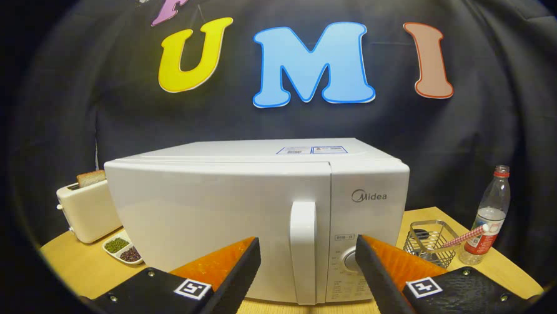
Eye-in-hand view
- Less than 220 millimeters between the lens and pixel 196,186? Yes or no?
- Yes
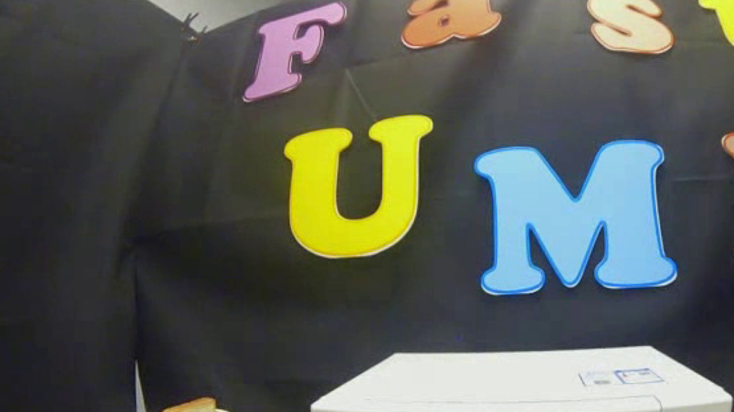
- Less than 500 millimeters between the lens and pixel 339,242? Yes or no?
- No
